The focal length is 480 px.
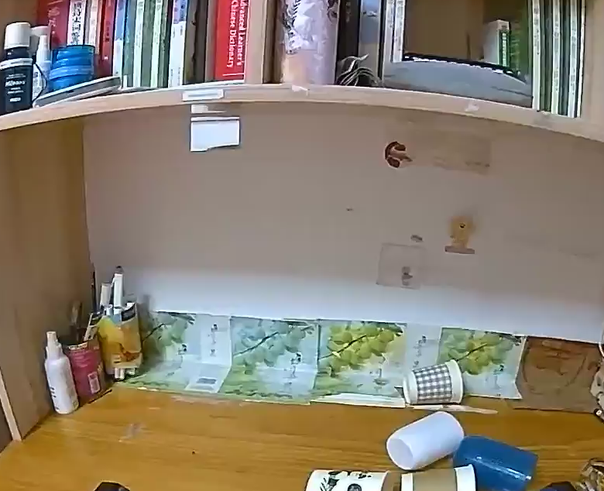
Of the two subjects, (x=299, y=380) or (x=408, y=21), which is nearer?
(x=408, y=21)

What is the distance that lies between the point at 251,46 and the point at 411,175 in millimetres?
373

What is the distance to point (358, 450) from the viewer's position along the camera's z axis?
1.944 ft

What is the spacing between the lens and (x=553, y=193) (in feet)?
2.266

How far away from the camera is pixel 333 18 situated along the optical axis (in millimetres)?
445

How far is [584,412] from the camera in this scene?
676mm

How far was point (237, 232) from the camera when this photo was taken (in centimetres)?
77.2

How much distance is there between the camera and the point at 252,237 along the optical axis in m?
0.770

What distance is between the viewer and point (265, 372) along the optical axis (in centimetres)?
80.6

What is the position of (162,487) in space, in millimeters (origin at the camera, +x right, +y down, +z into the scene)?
(-176, 285, 506)

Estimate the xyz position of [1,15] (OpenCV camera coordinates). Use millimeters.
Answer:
(-398, -335, 496)

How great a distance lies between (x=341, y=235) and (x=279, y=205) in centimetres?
10.7

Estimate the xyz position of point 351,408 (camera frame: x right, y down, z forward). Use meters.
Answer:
(0.077, 0.250, 0.699)

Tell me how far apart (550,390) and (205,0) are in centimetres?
83.2

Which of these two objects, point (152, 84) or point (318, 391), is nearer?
point (152, 84)

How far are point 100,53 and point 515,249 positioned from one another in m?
0.689

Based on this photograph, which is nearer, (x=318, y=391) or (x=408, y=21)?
(x=408, y=21)

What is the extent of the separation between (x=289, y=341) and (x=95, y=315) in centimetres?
33.0

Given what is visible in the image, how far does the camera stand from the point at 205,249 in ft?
2.573

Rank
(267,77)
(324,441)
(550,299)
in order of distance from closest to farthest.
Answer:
(267,77)
(324,441)
(550,299)

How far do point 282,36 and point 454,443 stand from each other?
52.0 cm

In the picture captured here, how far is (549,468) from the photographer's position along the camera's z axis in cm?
54.0

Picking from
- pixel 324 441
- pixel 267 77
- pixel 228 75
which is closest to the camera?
pixel 267 77
